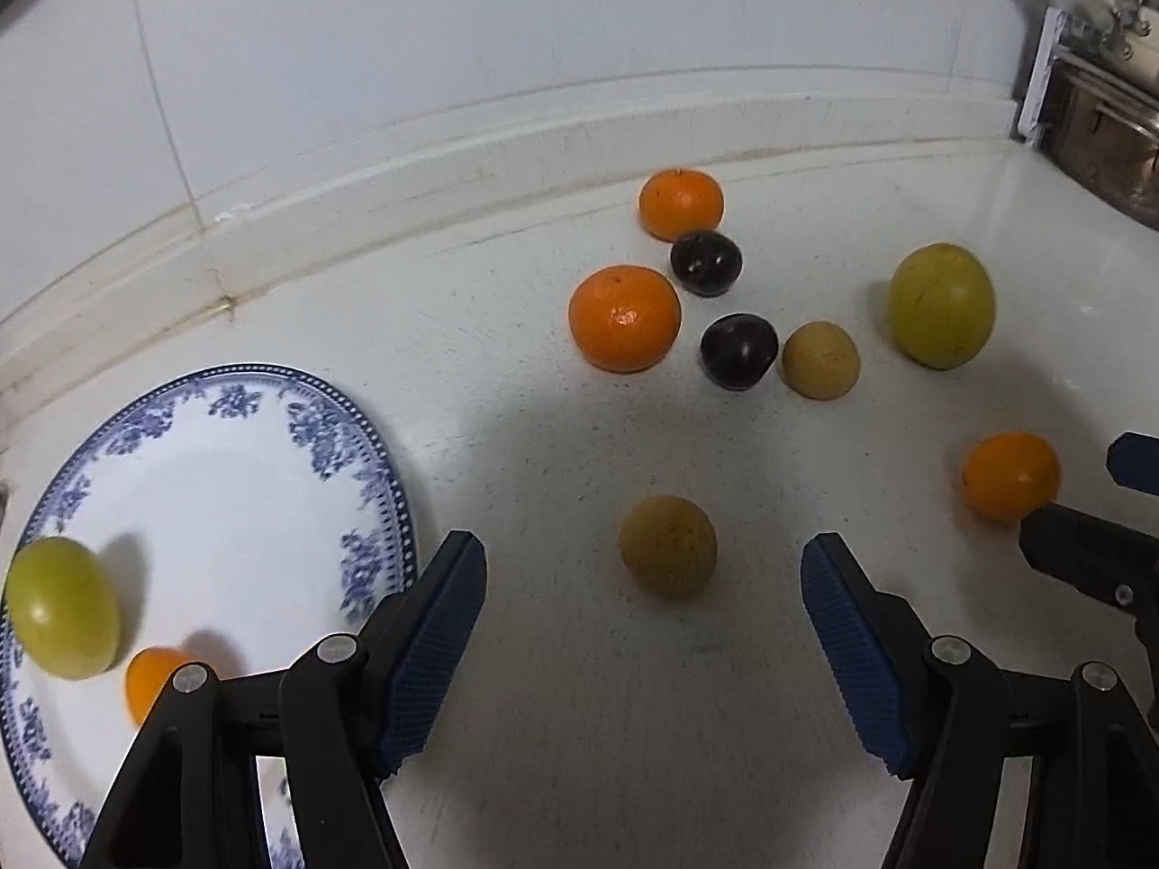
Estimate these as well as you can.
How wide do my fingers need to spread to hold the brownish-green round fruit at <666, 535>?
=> 3 cm
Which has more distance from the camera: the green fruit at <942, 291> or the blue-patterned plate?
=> the green fruit
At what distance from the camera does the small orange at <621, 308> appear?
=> 19 cm
